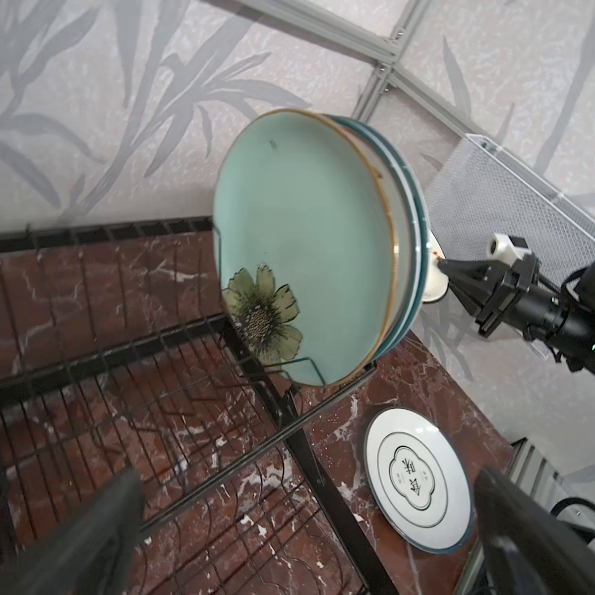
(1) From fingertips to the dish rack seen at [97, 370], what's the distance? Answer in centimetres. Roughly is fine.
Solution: roughly 41 centimetres
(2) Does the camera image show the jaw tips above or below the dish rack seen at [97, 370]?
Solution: Below.
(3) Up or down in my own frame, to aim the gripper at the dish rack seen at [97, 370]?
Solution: Down.
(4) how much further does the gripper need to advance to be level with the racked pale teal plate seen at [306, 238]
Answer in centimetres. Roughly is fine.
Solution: Approx. 19 centimetres.
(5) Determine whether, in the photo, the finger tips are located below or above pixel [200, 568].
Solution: Above.
